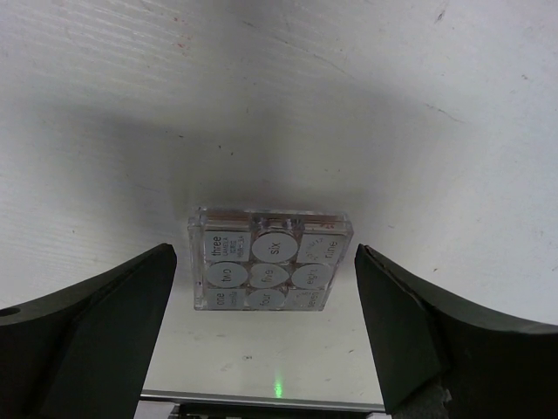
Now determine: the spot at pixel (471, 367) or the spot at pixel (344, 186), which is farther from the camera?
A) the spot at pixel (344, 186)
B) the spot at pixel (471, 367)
A)
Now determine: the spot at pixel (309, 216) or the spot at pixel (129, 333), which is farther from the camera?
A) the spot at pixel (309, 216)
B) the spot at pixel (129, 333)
A)
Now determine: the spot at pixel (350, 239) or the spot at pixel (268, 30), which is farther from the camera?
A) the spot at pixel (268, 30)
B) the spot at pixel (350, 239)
B)
